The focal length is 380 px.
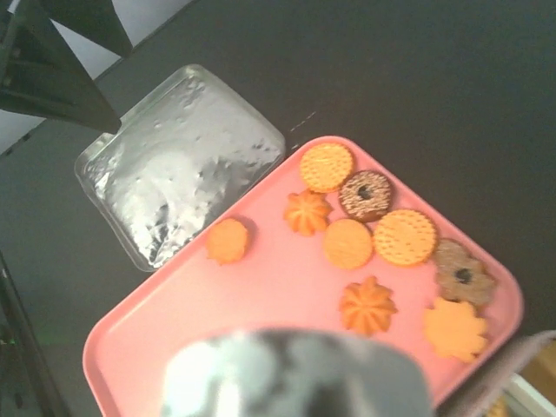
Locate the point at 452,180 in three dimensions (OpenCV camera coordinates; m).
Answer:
(0.146, -0.024, 0.314)

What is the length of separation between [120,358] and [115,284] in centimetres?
6.8

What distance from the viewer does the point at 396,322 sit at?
10.98 inches

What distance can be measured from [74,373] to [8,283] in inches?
5.25

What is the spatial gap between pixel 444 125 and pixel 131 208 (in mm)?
313

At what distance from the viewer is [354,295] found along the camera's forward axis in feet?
0.937

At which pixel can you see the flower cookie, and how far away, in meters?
(367,306), 0.279 meters

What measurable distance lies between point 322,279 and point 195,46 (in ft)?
1.090

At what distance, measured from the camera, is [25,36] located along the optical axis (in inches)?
7.80

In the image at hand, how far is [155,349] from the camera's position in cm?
32.0

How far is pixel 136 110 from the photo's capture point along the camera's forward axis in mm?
435

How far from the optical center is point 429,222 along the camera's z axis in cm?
29.3

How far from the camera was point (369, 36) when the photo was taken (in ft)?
1.307

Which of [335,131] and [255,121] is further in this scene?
[255,121]

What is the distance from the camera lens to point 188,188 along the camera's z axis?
377mm

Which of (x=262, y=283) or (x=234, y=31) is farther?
(x=234, y=31)

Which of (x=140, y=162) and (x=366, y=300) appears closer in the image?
(x=366, y=300)

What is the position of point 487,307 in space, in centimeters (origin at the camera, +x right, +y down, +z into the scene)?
(14.9, 7.0, 26.4)
